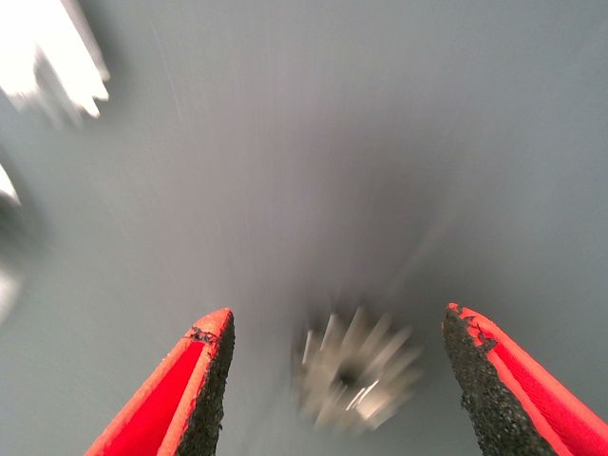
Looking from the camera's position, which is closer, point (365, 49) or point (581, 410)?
point (581, 410)

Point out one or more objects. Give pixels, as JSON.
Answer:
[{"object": "blurred gear", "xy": [356, 373]}]

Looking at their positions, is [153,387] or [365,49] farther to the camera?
[365,49]

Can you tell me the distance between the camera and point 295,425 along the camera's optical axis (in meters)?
0.197

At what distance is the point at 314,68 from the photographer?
17.8cm

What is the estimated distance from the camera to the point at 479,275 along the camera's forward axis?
0.200m

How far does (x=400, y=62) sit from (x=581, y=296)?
0.168m

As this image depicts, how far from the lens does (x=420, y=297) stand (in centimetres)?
19.5

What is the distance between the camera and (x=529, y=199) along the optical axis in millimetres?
197

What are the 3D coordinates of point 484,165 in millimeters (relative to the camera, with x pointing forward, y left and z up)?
(193, -93, 30)

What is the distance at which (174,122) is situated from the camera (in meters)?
0.177

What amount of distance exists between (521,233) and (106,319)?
0.224 m

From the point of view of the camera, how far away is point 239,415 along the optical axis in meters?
0.194

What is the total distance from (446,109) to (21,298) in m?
0.233

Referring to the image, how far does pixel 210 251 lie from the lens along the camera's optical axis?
0.184 meters

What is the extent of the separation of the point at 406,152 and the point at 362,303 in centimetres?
8.2

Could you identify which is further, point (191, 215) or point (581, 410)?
point (191, 215)

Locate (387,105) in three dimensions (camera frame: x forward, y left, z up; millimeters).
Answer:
(184, -39, 59)
